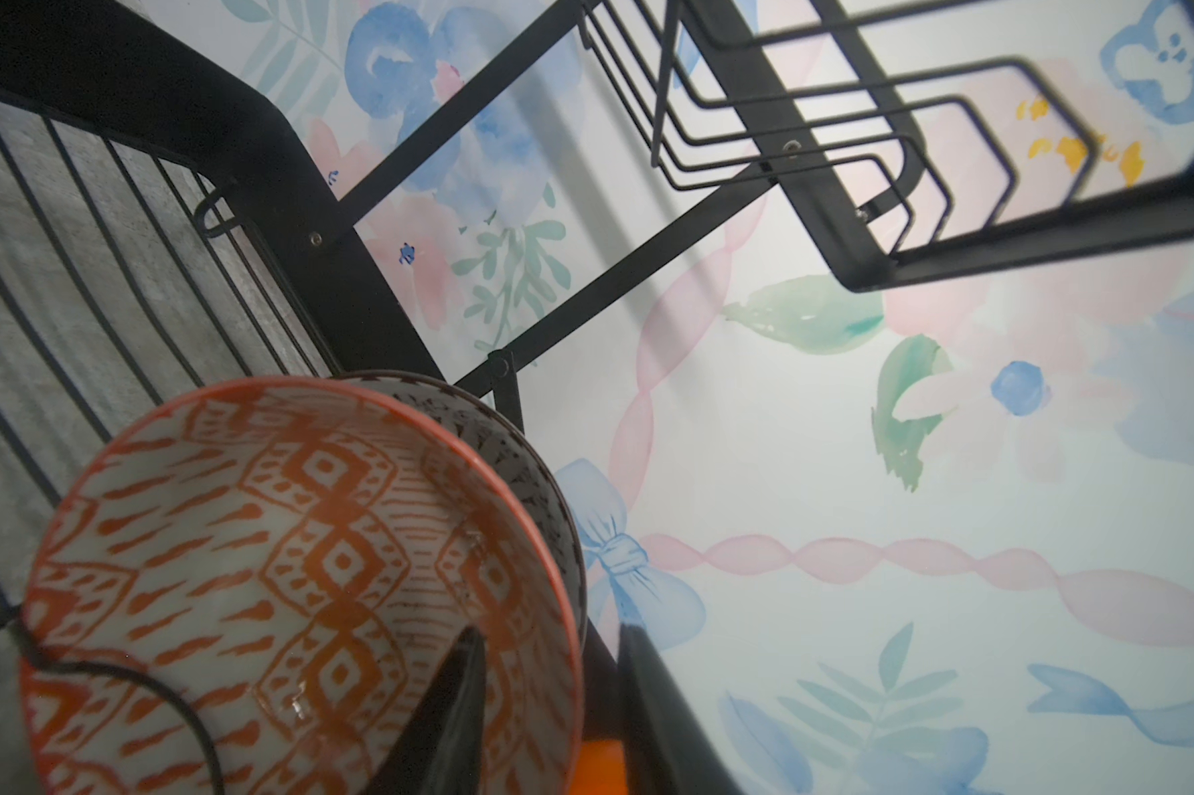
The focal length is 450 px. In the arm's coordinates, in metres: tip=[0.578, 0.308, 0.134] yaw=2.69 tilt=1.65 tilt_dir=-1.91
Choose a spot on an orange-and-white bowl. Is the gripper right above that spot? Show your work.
Orange-and-white bowl: at (278, 582)
Going straight down, the gripper lands at: (561, 650)
Error right in the picture: about -0.037 m
Error up in the picture: about 0.035 m
Picture right, in the arm's axes = (cos(yaw), sin(yaw)) = (cos(2.69), sin(2.69)) = (-0.900, 0.436)
Picture up, in the arm's axes = (-sin(yaw), cos(yaw)) = (-0.436, -0.900)
Move = error right * picture right + error up * picture up = -0.037 * (-0.900, 0.436) + 0.035 * (-0.436, -0.900) = (0.018, -0.048) m
New position = tip + move = (0.578, 0.308) + (0.018, -0.048) = (0.596, 0.260) m
Length of the move = sqrt(0.018^2 + (-0.048)^2) = 0.051 m
Lined up (within 0.02 m)? 0.051 >= 0.02, so no
